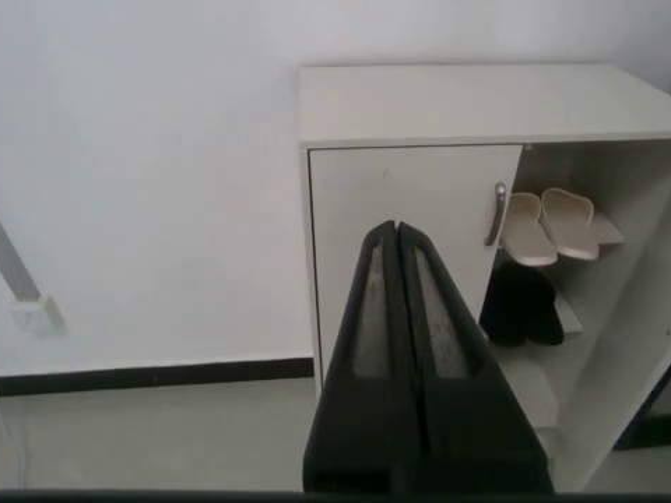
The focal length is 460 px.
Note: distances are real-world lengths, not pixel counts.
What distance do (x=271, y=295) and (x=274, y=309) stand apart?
0.05m

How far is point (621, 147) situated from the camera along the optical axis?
0.77m

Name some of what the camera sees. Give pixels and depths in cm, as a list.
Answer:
- cabinet (501, 105): 62.1 cm

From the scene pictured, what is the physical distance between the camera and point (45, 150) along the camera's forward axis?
0.84m

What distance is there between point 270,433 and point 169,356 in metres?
0.32

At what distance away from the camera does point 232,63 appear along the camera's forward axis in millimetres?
771

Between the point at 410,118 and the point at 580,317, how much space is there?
612mm

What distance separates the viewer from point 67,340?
3.699 feet

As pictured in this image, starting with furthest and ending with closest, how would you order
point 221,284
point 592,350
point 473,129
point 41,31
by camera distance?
1. point 221,284
2. point 592,350
3. point 41,31
4. point 473,129

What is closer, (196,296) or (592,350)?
(592,350)

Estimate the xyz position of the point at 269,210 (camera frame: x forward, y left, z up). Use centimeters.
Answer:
(94.3, 13.3, 8.3)

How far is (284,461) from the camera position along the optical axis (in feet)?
3.59

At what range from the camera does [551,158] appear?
3.014 ft

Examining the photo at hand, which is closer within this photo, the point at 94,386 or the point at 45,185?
the point at 45,185

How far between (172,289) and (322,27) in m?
0.65

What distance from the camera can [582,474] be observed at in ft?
3.07

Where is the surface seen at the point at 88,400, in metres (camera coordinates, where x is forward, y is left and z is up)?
(1.212, 0.637, -0.386)

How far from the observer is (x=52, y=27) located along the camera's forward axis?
72.7 centimetres
